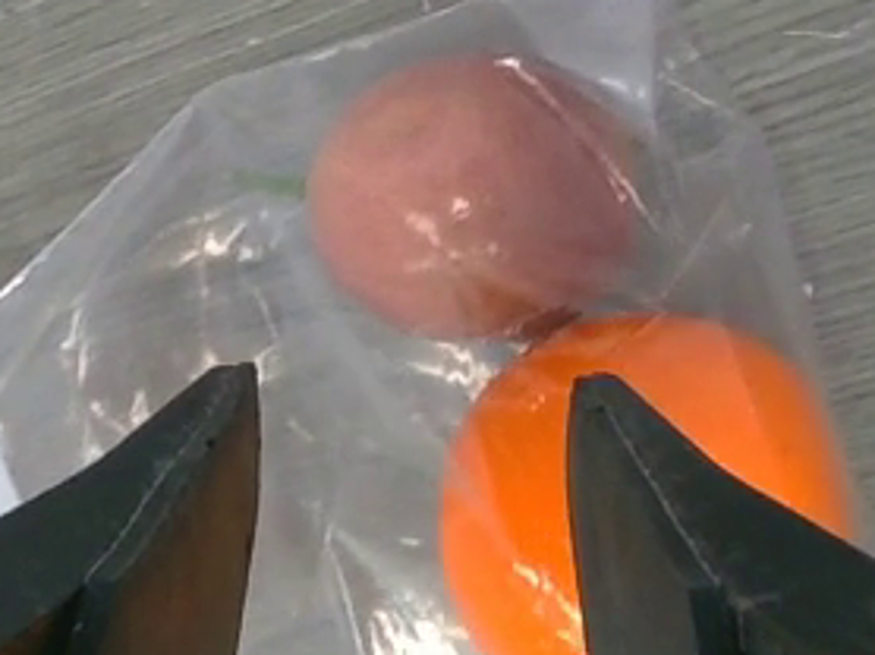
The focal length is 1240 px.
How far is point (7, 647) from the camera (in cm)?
6.8
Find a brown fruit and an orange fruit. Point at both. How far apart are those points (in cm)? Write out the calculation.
Brown fruit: pixel (476, 212), depth ~ 22.2 cm
Orange fruit: pixel (728, 392), depth ~ 20.8 cm
Offset across the image ~ 5.2 cm
Depth offset = 22.2 - 20.8 = 1.4 cm
Distance = sqrt(offset across the image**2 + depth offset**2) = sqrt(5.2**2 + 1.4**2) = 5.4 cm
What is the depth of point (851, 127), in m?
0.257
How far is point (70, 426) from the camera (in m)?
0.309
